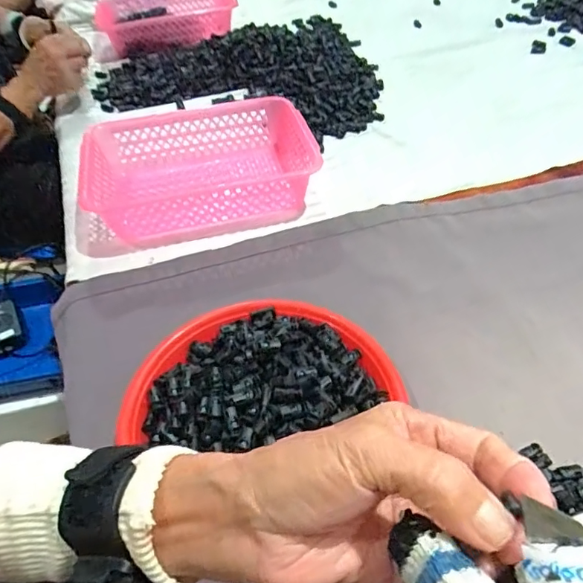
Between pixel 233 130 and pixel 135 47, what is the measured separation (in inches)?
21.08

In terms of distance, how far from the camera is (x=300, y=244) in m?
0.64

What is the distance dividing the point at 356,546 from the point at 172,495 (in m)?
0.08

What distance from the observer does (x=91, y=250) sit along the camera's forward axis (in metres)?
0.65

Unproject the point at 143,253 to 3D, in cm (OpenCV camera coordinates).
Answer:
(-19.2, -4.9, 63.8)

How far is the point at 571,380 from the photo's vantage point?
50.4 centimetres

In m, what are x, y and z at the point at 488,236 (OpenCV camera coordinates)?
(0.261, -0.072, 0.653)

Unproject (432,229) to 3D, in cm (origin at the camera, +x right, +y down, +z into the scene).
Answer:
(18.8, -8.3, 65.9)

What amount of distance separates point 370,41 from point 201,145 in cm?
57.4

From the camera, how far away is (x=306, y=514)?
17.9 centimetres

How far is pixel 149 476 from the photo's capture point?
225 millimetres

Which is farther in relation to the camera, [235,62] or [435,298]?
[235,62]

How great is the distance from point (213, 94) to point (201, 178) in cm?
27.5

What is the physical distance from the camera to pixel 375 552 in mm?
199

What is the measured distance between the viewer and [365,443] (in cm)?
17.6

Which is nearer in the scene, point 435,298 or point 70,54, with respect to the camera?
point 435,298

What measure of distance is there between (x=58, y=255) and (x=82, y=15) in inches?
23.90

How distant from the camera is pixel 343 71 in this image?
0.93 m

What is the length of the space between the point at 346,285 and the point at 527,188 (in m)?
0.32

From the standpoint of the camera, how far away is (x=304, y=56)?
37.11 inches

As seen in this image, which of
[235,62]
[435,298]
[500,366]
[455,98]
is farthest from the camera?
[235,62]

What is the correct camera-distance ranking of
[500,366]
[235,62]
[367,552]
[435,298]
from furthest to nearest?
[235,62], [435,298], [500,366], [367,552]

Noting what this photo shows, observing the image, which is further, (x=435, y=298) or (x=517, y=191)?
(x=517, y=191)
